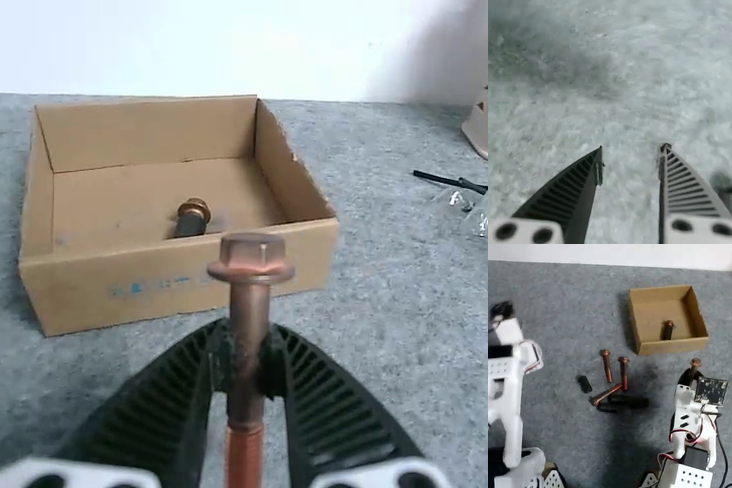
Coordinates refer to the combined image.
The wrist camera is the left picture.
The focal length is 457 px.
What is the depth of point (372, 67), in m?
0.46
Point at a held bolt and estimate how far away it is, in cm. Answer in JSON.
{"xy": [250, 262], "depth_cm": 11.1}
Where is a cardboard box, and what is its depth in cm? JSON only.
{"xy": [175, 280], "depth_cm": 22.5}
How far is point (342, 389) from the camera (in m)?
0.10
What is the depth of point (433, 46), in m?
0.45
